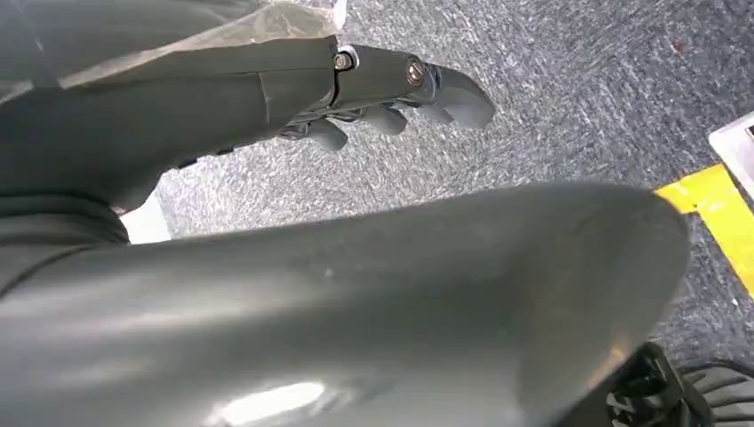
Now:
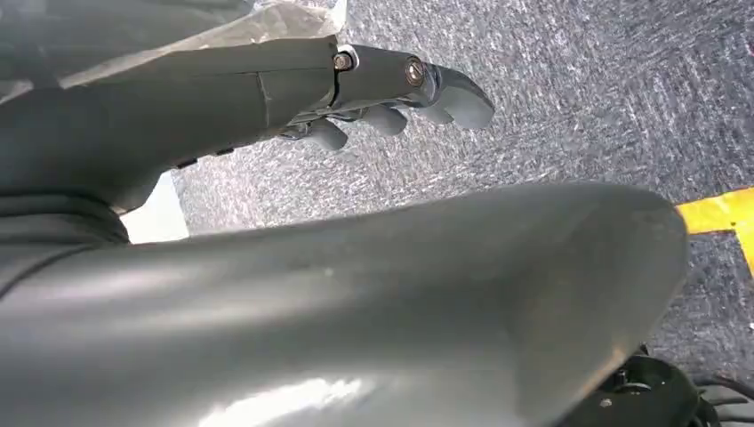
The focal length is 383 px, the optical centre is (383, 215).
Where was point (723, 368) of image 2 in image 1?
[717, 350]
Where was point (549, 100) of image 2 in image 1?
[511, 116]
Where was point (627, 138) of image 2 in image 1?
[586, 140]
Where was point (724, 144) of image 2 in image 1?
[671, 134]
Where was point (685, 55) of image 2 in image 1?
[621, 60]
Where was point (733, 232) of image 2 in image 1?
[697, 214]
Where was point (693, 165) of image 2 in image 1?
[649, 156]
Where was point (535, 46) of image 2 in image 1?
[491, 70]
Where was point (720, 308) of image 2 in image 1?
[702, 288]
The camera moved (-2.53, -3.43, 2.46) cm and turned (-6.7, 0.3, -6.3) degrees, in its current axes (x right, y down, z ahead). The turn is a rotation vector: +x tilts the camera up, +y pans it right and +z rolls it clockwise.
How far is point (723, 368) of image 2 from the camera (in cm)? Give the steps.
Match in image 1: (717, 350)
Lens distortion: small
Without the rotation = (717, 350) rotated by (6.7, -0.3, 6.3) degrees = (687, 335)
Disparity in x = 687 - 723 = -36 px
Pixels from centre = 687 - 383 = 304 px
Depth = (focal length × move right - pixels from centre × move ahead) / disparity = (383 × (-2.53) - 304 × 2.46) / (-36) = (-968.99 - 747.84) / (-36) = -1716.83 / (-36) = 47.7 cm
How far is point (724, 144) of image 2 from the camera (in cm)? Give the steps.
Match in image 1: (671, 134)
Lens distortion: small
Without the rotation = (671, 134) rotated by (6.7, -0.3, 6.3) degrees = (685, 120)
Disparity in x = 685 - 724 = -39 px
Pixels from centre = 685 - 383 = 302 px
Depth = (focal length × move right - pixels from centre × move ahead) / disparity = (383 × (-2.53) - 302 × 2.46) / (-39) = (-968.99 - 742.92) / (-39) = -1711.91 / (-39) = 43.9 cm
